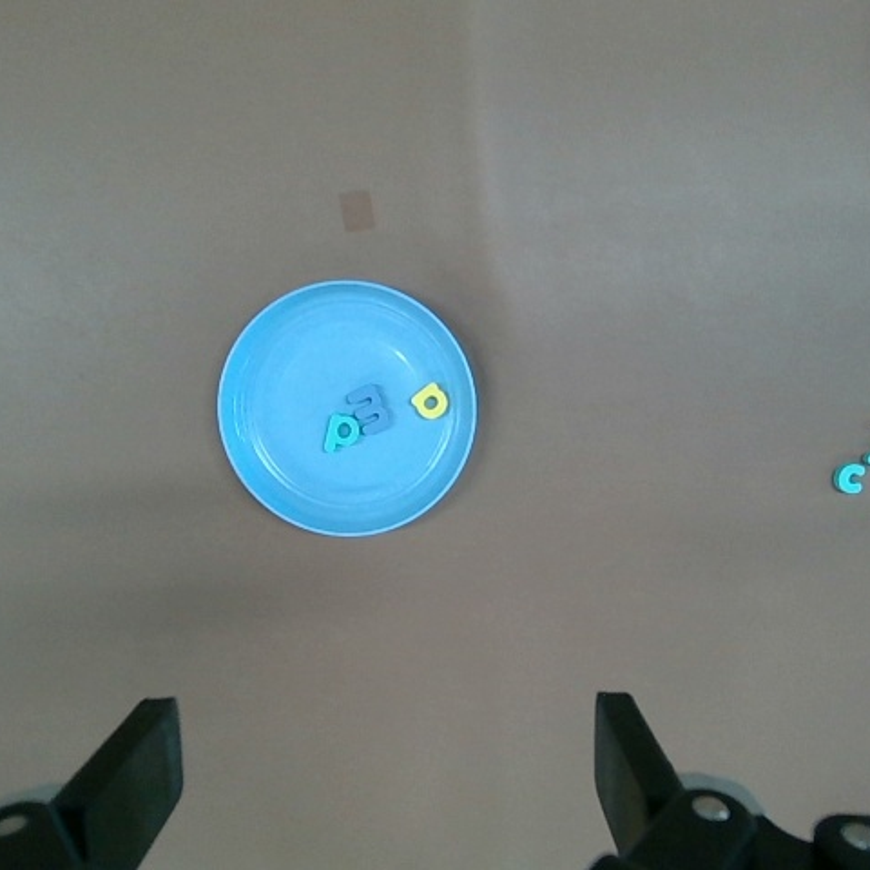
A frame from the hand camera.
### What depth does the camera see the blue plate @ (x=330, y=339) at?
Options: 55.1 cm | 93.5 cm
55.1 cm

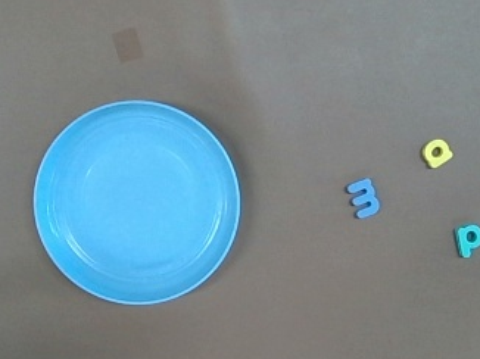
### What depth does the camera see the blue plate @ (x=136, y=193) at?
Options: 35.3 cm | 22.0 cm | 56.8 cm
56.8 cm

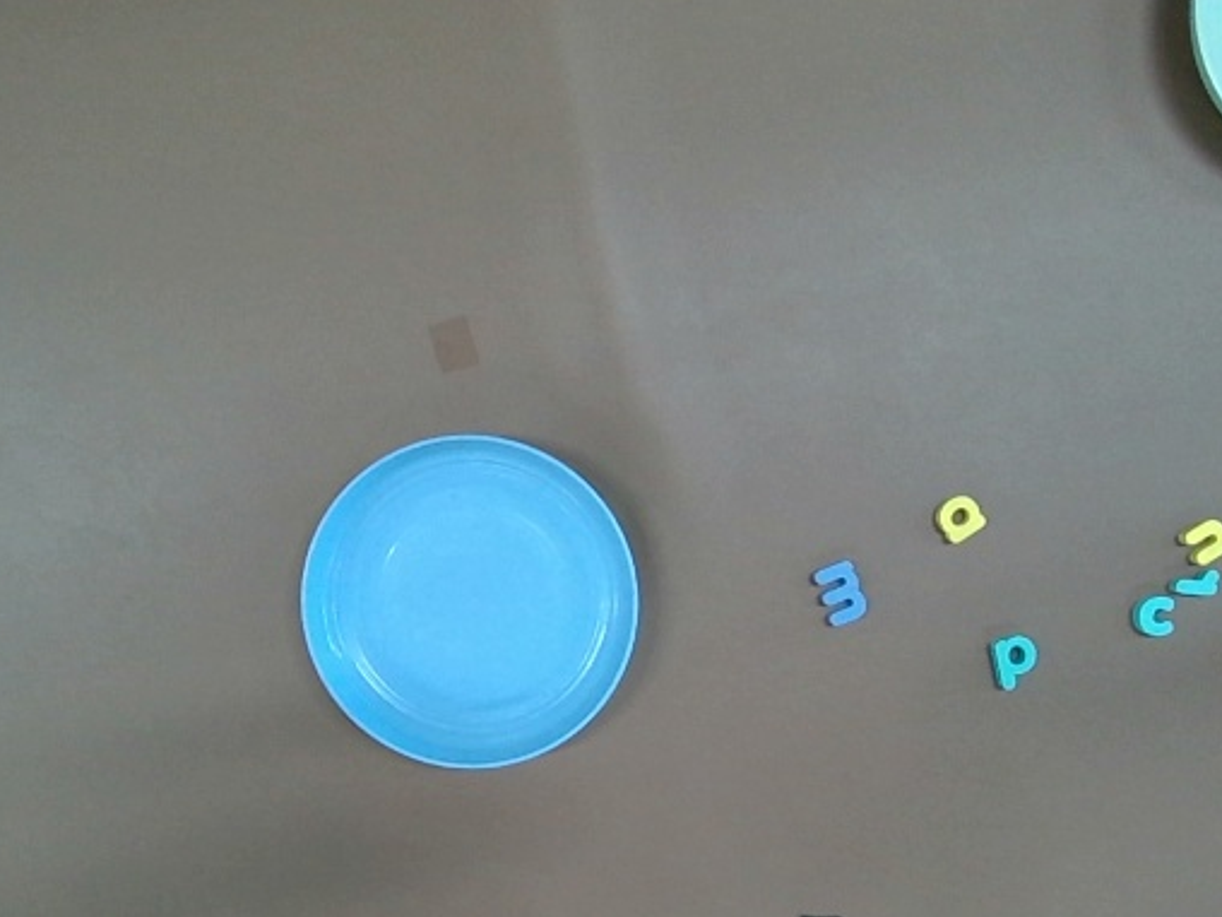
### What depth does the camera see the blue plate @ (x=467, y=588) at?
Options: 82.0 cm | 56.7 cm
56.7 cm

